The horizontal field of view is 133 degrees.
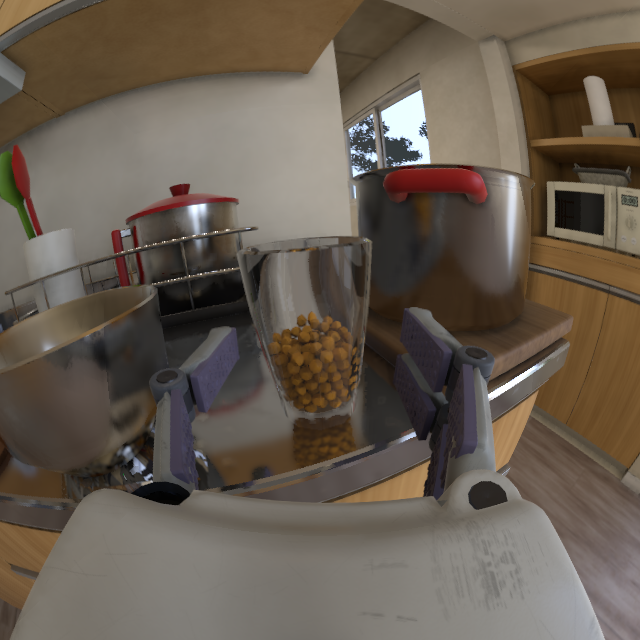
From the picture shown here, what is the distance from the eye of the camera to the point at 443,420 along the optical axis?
0.092m

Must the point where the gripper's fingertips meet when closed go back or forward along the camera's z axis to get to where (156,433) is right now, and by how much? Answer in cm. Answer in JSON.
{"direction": "back", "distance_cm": 6.0}

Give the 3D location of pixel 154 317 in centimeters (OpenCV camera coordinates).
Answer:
(-8.7, -0.1, 12.6)

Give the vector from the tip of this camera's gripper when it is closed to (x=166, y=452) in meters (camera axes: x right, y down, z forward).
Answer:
(-0.039, 0.017, -0.071)

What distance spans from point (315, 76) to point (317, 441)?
2.780 feet

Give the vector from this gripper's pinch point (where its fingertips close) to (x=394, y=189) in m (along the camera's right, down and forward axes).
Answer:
(0.048, -0.100, 0.026)

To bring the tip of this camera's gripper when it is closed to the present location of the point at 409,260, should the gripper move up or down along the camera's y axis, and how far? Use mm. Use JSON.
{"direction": "up", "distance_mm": 64}

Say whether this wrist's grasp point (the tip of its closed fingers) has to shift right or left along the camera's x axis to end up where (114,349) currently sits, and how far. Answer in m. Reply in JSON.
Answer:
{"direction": "left", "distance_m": 0.086}

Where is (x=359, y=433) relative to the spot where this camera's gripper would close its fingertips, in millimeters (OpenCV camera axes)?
(23, 45, 14)

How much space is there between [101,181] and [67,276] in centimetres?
36.2

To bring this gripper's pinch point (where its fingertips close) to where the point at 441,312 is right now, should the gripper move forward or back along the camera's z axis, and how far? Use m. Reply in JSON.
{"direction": "forward", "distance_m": 0.072}

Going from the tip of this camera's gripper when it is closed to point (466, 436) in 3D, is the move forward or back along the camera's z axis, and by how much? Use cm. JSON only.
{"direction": "back", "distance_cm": 7.9}

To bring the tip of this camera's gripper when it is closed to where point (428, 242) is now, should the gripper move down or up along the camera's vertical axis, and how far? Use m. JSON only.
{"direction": "up", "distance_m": 0.075}

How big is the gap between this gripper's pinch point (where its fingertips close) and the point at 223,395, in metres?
0.097

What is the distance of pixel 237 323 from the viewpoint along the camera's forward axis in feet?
1.067

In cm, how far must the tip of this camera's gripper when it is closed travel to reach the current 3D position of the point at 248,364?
11.7

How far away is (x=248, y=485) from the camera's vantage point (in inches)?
4.46

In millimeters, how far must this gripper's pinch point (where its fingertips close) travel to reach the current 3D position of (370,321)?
125

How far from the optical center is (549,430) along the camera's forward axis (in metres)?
1.024

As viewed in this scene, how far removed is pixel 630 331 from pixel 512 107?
1.120 m
